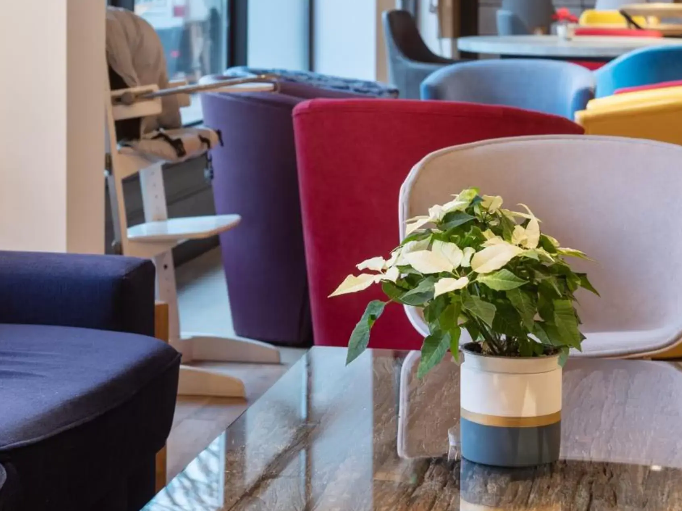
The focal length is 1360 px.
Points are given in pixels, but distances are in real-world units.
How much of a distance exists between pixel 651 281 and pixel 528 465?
1.18 m

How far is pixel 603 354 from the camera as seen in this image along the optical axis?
8.11 feet

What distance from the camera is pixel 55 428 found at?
6.41 ft

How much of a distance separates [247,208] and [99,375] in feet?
6.48

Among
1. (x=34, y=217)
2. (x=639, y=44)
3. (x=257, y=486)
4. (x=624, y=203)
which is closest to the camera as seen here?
(x=257, y=486)

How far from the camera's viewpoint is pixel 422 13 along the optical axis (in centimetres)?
1134

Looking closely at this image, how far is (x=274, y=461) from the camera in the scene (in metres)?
1.61

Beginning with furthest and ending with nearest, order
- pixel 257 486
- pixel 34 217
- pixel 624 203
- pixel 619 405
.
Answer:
1. pixel 34 217
2. pixel 624 203
3. pixel 619 405
4. pixel 257 486

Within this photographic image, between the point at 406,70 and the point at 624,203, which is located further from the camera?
the point at 406,70

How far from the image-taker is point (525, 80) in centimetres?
569

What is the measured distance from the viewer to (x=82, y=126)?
3.37 m

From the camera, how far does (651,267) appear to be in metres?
2.68

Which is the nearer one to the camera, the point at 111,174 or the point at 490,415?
the point at 490,415

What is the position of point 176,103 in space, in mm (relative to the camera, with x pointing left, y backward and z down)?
(473, -3882, -437)

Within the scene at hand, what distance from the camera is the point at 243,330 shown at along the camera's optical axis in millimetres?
4290

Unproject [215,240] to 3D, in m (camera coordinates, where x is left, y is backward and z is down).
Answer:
(0.58, -6.29, -0.07)

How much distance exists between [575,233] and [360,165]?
2.14 ft

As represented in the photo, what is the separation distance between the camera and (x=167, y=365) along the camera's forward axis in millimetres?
2421

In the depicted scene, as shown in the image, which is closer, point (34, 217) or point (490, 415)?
point (490, 415)

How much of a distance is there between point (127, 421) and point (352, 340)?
0.68 meters

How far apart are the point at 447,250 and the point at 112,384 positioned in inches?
32.4

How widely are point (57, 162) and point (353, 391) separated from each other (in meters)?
1.61

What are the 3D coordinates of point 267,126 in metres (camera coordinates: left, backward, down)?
(0.22, -4.07, -0.39)
